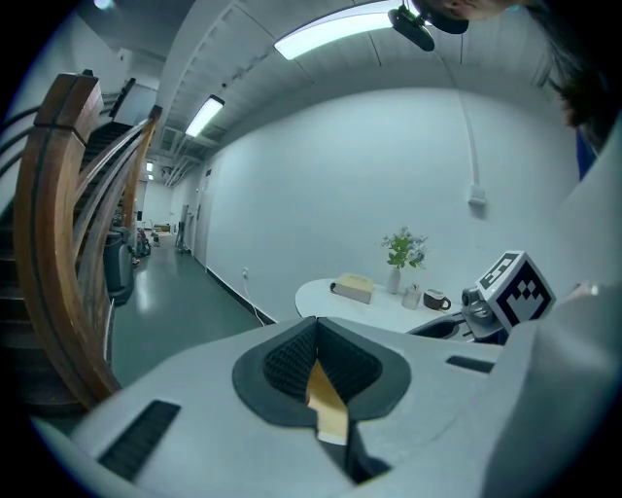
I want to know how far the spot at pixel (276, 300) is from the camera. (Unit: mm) 1223 millimeters
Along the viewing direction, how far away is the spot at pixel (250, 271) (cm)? 142.0 centimeters
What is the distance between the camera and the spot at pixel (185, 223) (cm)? 263.2 centimeters
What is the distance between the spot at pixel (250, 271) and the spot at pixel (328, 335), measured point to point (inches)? 58.8 inches
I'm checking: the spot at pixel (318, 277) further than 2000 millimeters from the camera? no
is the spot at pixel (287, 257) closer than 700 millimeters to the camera no
